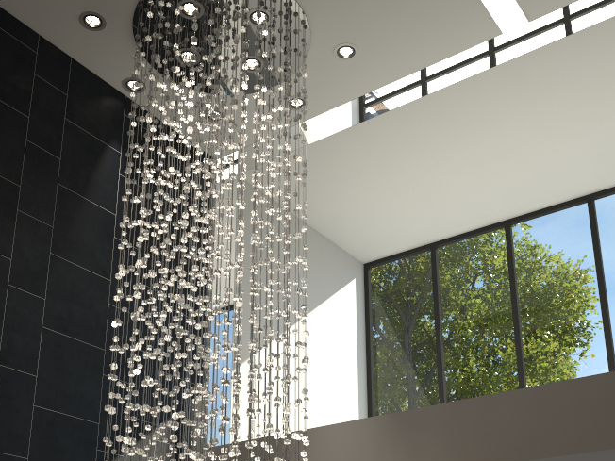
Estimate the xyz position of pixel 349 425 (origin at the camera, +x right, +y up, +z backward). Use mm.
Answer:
(323, -1485, -6079)

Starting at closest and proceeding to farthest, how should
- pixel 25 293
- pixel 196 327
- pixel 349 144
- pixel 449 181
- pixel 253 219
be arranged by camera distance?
pixel 196 327, pixel 253 219, pixel 25 293, pixel 349 144, pixel 449 181

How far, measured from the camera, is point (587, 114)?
720 cm

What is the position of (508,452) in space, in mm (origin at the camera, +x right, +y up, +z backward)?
(1348, -1474, -5258)

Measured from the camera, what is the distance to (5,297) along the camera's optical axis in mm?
5325

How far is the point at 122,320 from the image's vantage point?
6.13 meters

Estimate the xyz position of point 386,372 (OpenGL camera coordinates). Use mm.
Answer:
(871, -1563, -8852)

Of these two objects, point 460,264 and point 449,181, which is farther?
point 460,264

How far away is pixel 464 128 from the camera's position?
7.37 m

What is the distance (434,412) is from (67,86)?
3671 mm

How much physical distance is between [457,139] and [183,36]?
2.60 m

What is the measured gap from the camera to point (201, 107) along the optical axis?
21.4ft

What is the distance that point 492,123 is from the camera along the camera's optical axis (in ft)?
24.0

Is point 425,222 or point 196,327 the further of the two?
point 425,222

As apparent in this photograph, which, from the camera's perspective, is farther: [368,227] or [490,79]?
[368,227]

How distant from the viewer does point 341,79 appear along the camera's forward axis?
22.3 feet

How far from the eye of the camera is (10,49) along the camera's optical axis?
6.08 m

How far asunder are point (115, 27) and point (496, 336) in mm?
4613

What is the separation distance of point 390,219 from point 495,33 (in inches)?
108

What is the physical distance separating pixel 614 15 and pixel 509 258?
9.62 feet

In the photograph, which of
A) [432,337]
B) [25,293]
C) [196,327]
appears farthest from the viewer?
[432,337]

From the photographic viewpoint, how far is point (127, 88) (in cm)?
690

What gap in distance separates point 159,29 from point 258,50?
70 centimetres
